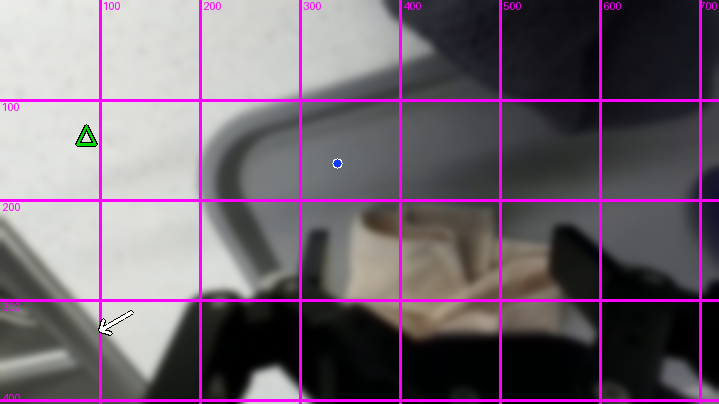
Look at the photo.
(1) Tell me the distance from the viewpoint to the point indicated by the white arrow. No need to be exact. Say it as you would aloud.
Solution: three hundred thirty-six millimetres
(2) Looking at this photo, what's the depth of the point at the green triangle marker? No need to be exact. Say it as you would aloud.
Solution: two hundred forty-nine millimetres
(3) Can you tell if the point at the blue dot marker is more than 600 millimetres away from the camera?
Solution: no
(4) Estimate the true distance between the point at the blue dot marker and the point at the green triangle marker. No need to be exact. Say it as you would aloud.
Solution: one hundred fifty-four millimetres
